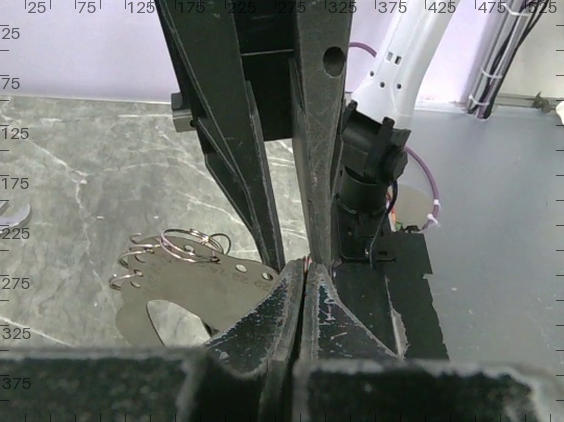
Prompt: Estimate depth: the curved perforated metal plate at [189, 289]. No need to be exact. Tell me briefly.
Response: Roughly 167 mm.

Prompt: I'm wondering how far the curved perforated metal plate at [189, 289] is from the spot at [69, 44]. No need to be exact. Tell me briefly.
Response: Looks like 728 mm.

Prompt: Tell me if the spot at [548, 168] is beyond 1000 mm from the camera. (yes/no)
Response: no

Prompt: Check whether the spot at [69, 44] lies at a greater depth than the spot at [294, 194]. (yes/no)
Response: yes

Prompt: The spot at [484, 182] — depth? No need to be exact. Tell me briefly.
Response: Maybe 662 mm.

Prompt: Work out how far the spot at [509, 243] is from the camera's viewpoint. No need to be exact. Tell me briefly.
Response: 573 mm, roughly.

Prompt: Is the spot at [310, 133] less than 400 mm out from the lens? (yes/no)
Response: yes

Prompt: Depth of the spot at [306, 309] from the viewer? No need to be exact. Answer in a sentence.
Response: That's 101 mm.

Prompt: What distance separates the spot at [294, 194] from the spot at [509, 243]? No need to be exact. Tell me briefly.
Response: ~296 mm

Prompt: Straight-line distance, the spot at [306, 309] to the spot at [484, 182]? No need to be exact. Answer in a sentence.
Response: I'd say 642 mm.

